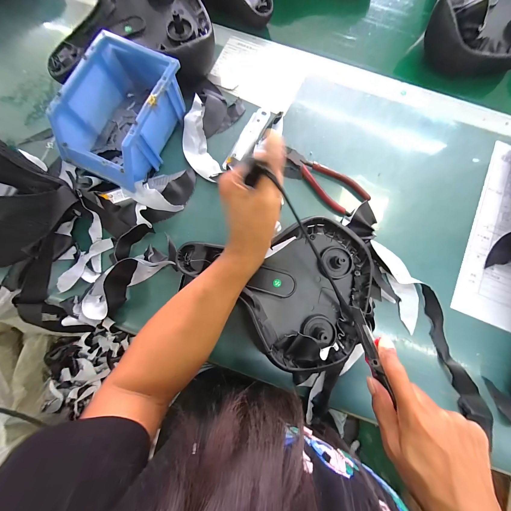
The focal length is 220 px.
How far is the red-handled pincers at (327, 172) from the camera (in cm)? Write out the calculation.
Edge pixels: (287, 159), (351, 213)
Actual size ≈ 13.2 cm
Size in pixels = sqrt((351 - 287)^2 + (213 - 159)^2) = 84 px
Distance = focal length * actual size / size in pixels = 220 * 13.2 / 84 = 34.6 cm
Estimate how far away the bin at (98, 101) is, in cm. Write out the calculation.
Edge pixels: (145, 47), (87, 171)
Actual size ≈ 19.8 cm
Size in pixels = sqrt((145 - 87)^2 + (171 - 47)^2) = 137 px
Distance = focal length * actual size / size in pixels = 220 * 19.8 / 137 = 31.8 cm
